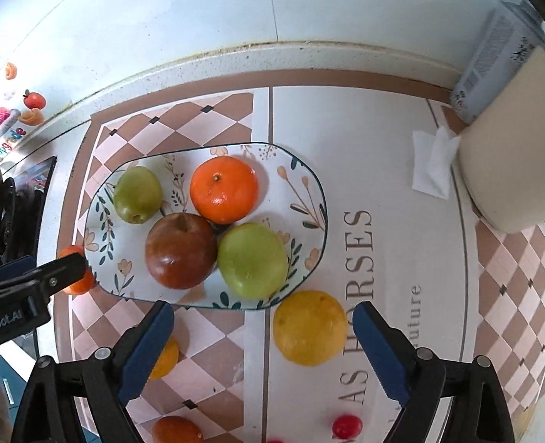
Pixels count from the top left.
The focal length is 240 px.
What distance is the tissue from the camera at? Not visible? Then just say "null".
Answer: From the look of it, the tissue is 212 mm from the camera.
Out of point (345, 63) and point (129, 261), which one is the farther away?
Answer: Looking at point (345, 63) and point (129, 261), the one further back is point (345, 63).
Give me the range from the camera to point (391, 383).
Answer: The picture puts point (391, 383) at a depth of 65 mm.
